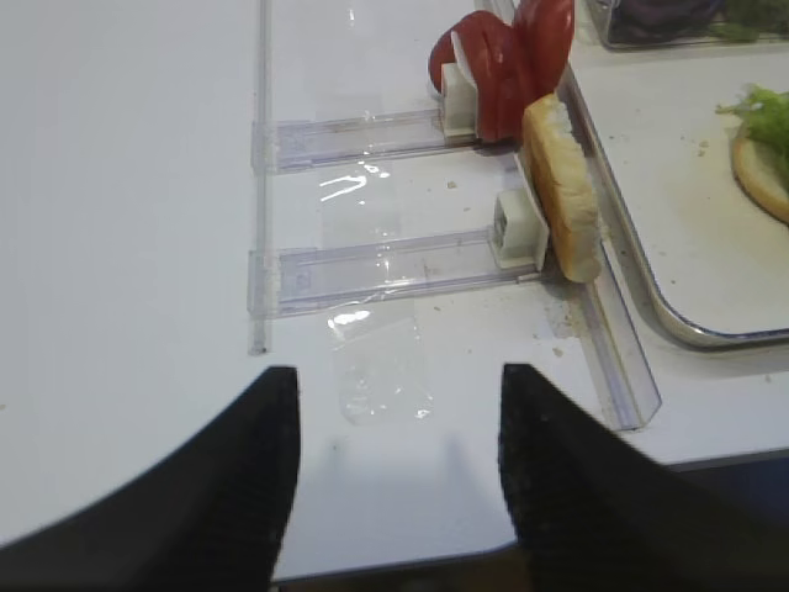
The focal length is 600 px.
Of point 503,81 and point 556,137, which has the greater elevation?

Point 556,137 is higher.

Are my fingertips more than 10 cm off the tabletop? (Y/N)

Y

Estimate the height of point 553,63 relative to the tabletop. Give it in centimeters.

Its height is 5.8 cm.

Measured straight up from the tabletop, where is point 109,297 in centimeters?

Its height is 0.0 cm.

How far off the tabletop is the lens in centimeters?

It's 27.6 cm up.

